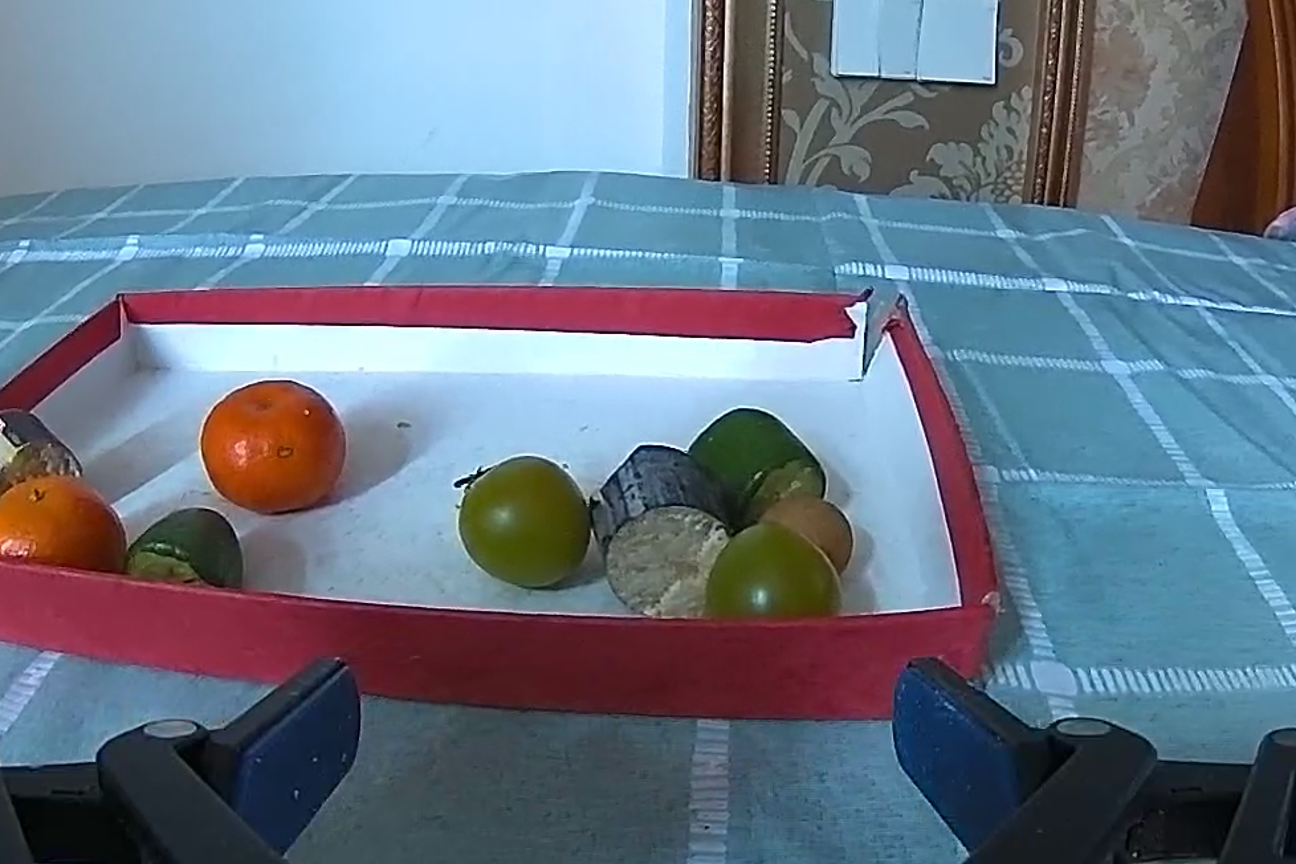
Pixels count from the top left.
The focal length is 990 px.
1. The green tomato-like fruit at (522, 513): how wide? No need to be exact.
34mm.
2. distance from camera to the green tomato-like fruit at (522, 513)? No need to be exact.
254mm.
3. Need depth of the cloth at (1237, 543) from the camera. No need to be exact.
284mm.
